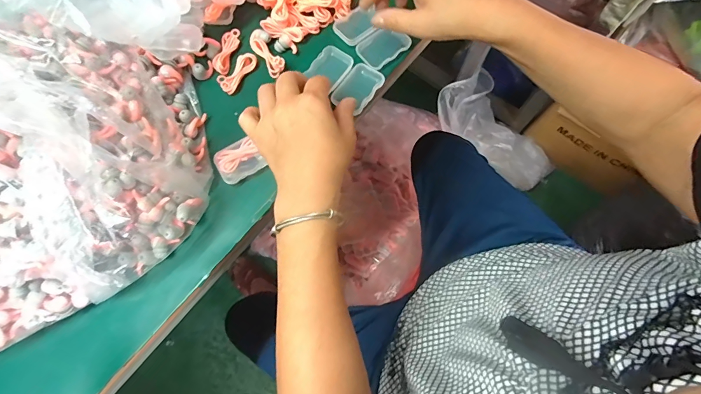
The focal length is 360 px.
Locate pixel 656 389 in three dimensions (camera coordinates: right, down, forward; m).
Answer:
(0.151, 0.095, 0.176)

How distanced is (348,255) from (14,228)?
0.557m

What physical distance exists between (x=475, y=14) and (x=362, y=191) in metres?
0.525

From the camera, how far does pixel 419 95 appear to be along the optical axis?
42.40 inches

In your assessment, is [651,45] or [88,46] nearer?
[88,46]

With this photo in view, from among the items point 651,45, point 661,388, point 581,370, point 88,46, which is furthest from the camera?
point 651,45

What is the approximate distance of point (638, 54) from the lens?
0.306m

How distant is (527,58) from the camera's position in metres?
0.324

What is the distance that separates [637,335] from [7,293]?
456mm

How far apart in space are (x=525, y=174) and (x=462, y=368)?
2.869 ft

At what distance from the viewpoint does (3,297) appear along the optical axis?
291mm

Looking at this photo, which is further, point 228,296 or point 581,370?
point 228,296

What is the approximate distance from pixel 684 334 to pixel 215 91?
411 mm

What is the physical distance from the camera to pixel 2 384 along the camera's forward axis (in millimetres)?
308

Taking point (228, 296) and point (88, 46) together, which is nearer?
point (88, 46)

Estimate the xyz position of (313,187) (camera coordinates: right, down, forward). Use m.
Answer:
(-0.029, -0.007, 0.274)

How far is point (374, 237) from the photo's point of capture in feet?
2.457

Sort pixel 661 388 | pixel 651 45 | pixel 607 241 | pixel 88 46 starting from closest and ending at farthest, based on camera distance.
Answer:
1. pixel 661 388
2. pixel 88 46
3. pixel 651 45
4. pixel 607 241

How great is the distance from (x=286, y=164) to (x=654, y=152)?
32.3 cm

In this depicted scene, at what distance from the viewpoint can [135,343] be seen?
312 mm

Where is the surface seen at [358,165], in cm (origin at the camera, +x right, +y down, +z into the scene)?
(1.9, -7.6, 85.9)

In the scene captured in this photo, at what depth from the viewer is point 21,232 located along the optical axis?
10.70 inches

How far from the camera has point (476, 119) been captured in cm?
95.2
